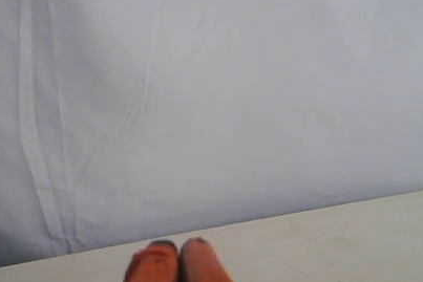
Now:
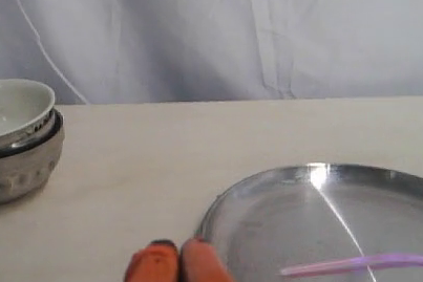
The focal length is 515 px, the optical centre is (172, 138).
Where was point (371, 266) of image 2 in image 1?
out of view
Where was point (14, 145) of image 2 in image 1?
out of view
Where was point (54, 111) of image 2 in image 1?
out of view
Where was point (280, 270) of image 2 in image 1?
out of view
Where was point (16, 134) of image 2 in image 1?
out of view
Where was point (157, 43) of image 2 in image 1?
out of view
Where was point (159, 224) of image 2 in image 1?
out of view
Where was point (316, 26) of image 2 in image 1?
[94, 179]
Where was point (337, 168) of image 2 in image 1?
out of view
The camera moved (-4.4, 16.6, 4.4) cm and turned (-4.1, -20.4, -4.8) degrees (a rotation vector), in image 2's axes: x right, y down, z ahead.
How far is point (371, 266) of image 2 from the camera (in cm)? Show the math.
In image 1: out of view, so can't triangulate
Depth: about 40.6 cm
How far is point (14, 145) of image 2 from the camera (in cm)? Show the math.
In image 1: out of view, so can't triangulate
Depth: about 44.0 cm
